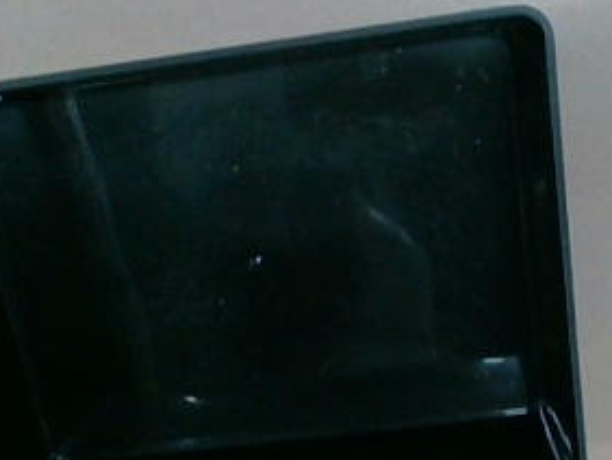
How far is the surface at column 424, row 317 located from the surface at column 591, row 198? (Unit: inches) 4.5
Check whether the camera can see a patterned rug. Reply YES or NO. NO
